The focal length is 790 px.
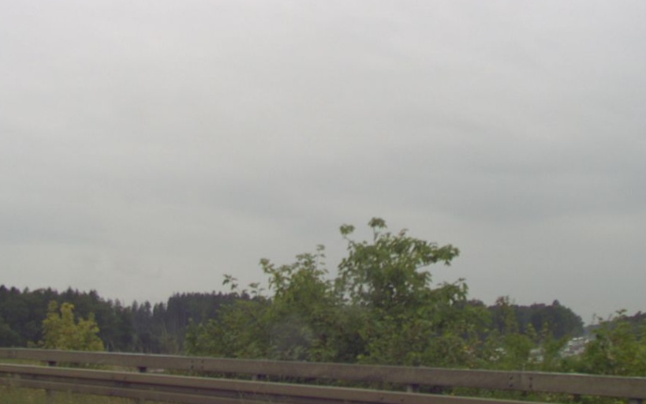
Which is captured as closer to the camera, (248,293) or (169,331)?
(248,293)

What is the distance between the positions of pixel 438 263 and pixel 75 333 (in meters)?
11.2

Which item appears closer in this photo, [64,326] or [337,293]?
[337,293]

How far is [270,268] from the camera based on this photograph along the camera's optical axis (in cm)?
1305

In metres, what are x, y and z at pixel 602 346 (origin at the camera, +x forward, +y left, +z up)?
(9.14, -3.22, -1.64)

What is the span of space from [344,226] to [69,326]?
32.2 ft

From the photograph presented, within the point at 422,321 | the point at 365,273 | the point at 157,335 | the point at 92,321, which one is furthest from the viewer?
the point at 92,321

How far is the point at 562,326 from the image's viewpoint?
9.61 meters

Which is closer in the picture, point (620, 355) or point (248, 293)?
point (620, 355)

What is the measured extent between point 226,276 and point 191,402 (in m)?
4.15

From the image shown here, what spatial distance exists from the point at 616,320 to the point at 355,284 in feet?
16.8

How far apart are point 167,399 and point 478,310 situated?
229 inches

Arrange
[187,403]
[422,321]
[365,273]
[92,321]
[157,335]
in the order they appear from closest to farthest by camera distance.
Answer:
1. [187,403]
2. [422,321]
3. [365,273]
4. [157,335]
5. [92,321]

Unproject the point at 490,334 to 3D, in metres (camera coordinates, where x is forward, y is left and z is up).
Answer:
(10.64, -2.26, -1.74)

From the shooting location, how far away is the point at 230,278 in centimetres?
1247

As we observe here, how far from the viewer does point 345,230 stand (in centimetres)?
1319

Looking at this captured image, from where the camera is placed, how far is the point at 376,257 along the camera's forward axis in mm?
12361

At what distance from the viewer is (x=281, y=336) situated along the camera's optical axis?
1258 cm

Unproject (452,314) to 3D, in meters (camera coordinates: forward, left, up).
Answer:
(12.53, -2.06, -1.75)

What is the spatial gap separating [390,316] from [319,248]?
1608 mm

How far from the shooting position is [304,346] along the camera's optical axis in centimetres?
1316

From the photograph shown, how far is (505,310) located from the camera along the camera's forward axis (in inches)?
388

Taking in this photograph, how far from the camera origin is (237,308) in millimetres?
12915
